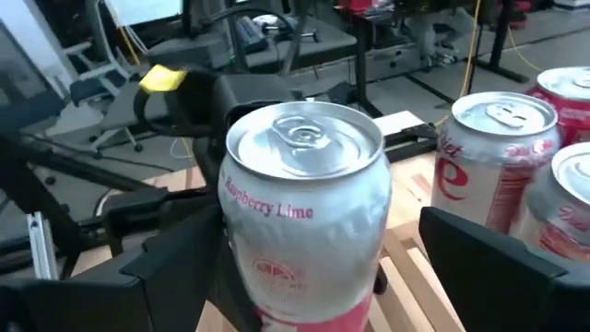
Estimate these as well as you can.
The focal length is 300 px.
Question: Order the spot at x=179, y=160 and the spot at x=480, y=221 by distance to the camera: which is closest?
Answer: spot at x=480, y=221

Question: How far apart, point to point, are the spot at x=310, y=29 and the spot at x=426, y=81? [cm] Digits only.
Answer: 222

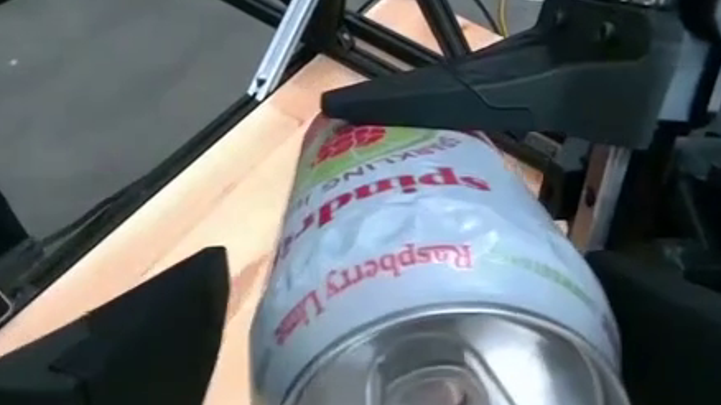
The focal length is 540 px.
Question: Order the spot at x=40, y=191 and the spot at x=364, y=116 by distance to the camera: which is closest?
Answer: spot at x=364, y=116

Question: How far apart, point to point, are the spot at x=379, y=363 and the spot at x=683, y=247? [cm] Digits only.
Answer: 10

